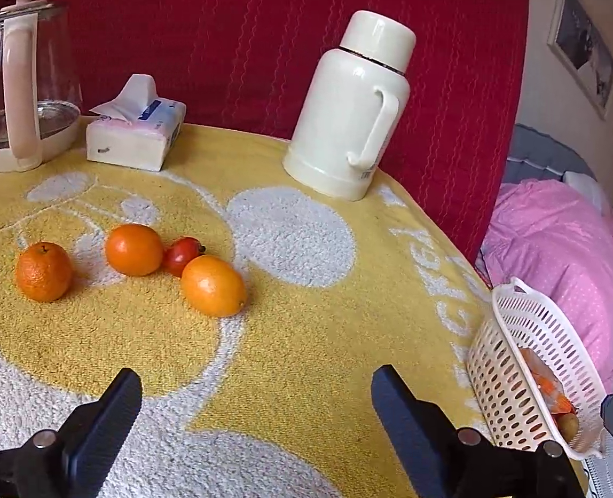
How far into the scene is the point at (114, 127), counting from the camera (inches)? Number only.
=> 11.2
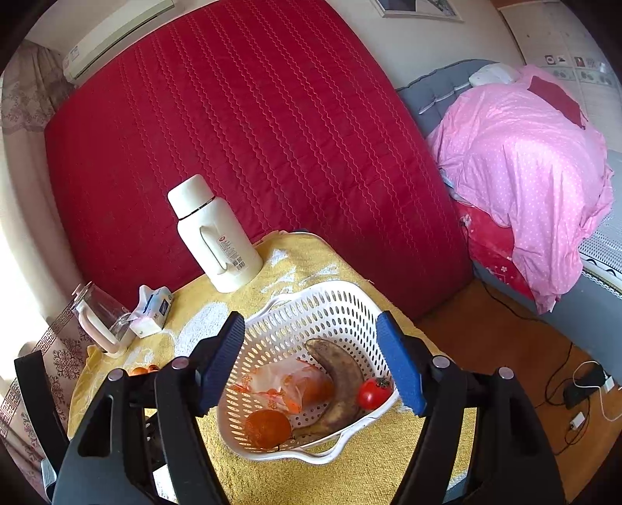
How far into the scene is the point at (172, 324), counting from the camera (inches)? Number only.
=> 18.6
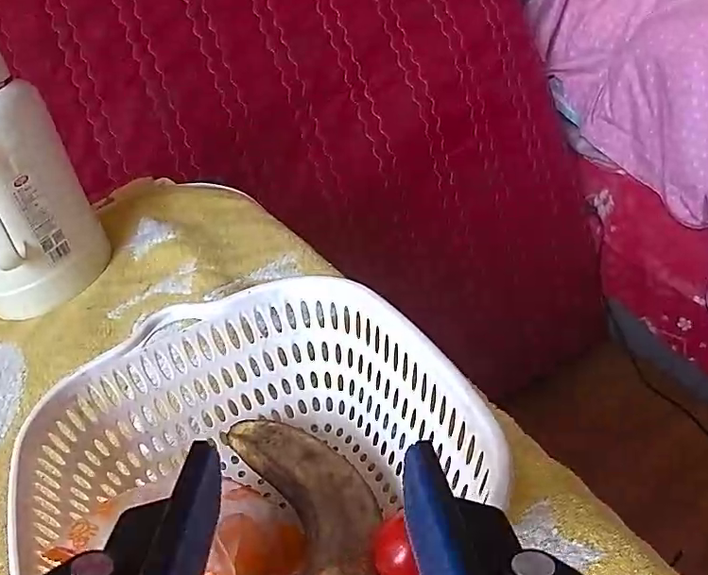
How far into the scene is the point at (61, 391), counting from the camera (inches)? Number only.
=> 9.0
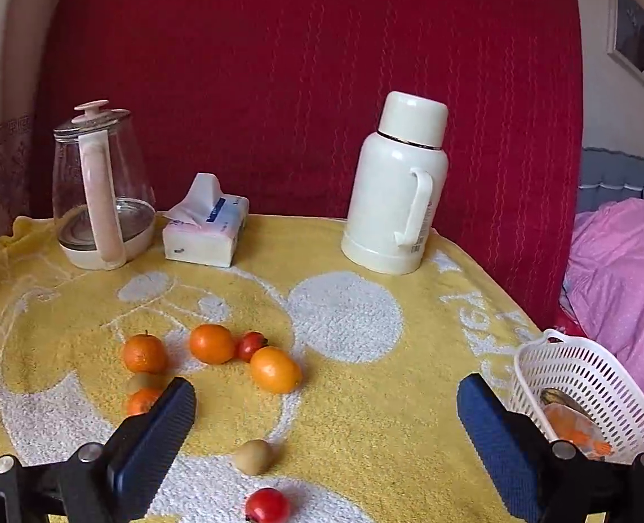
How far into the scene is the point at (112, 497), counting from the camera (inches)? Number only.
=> 2.1
